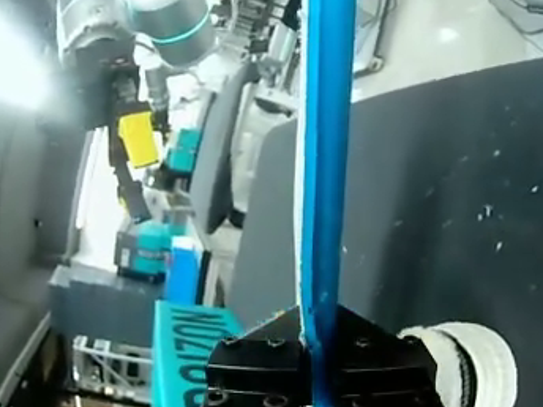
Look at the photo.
the point at (516, 316) depth estimate (centimetres) = 14.0
the point at (540, 286) distance to camera (centimetres) = 13.0
estimated depth of the point at (57, 362) (centimetres) = 343.4
closest to lens, the point at (217, 382) or the point at (114, 84) = point at (217, 382)
the point at (267, 37) or the point at (415, 365) in front = point at (415, 365)
